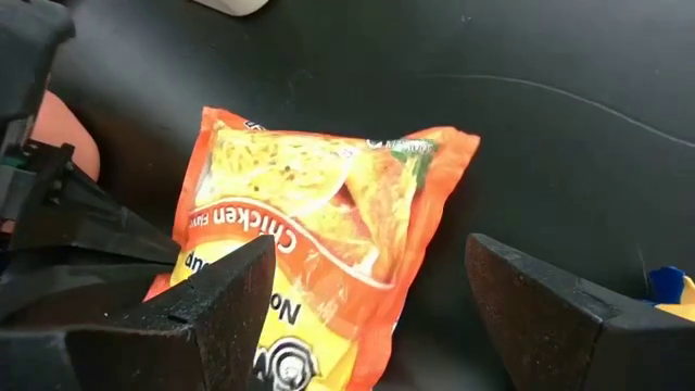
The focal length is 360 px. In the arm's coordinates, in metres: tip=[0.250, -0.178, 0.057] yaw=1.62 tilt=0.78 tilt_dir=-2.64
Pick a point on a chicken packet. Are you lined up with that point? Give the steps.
Chicken packet: at (365, 223)
Where the gripper would land if lowered straight down: (408, 268)
Error right in the picture ≈ -0.015 m
Error up in the picture ≈ 0.018 m
Picture right, in the arm's axes = (cos(yaw), sin(yaw)) = (cos(1.62), sin(1.62)) = (-0.049, 0.999)
Picture up, in the arm's axes = (-sin(yaw), cos(yaw)) = (-0.999, -0.049)
Move = error right * picture right + error up * picture up = -0.015 * (-0.049, 0.999) + 0.018 * (-0.999, -0.049) = (-0.017, -0.016) m
New position = tip + move = (0.250, -0.178) + (-0.017, -0.016) = (0.233, -0.194) m
Length of the move = sqrt((-0.017)^2 + (-0.016)^2) = 0.023 m
Lined up (within 0.02 m)? 0.023 >= 0.02, so no
